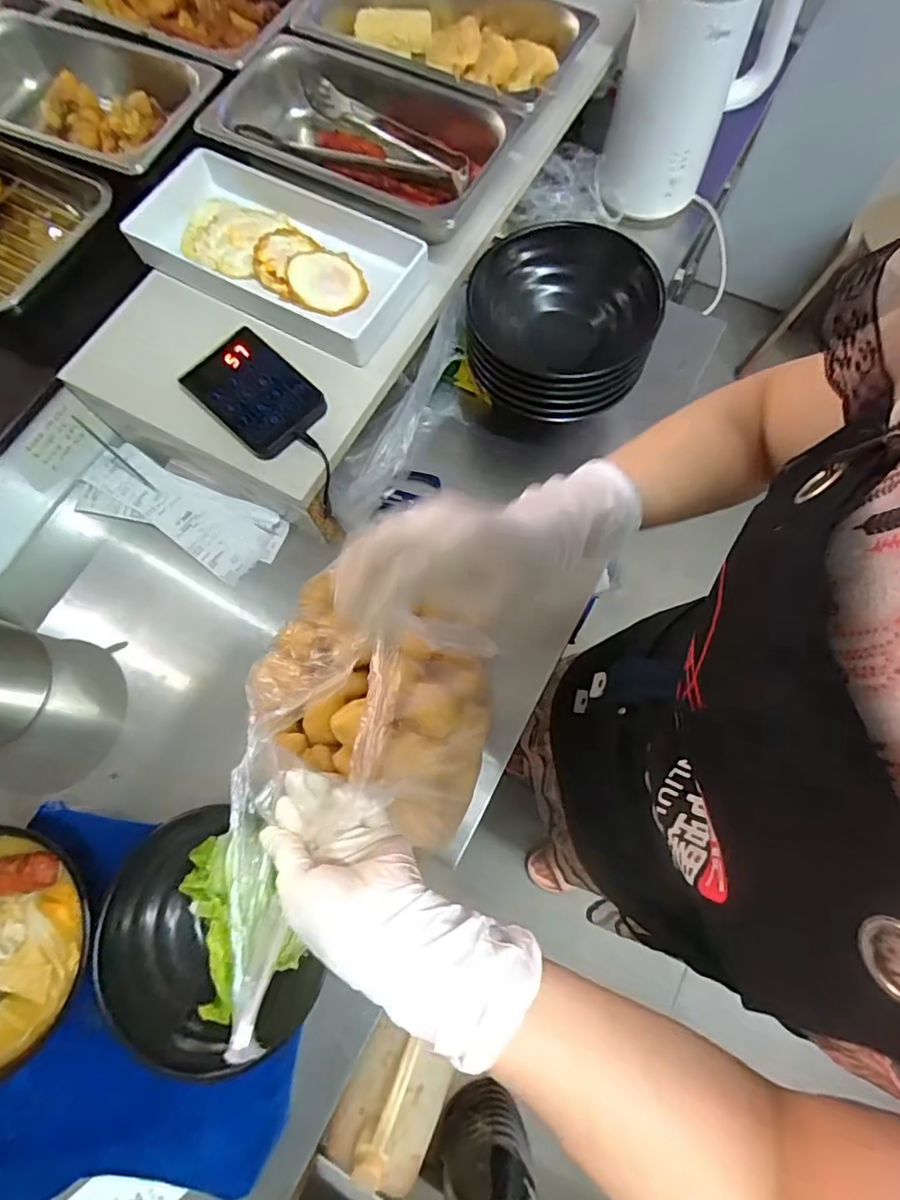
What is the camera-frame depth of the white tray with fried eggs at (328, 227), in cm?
56.7
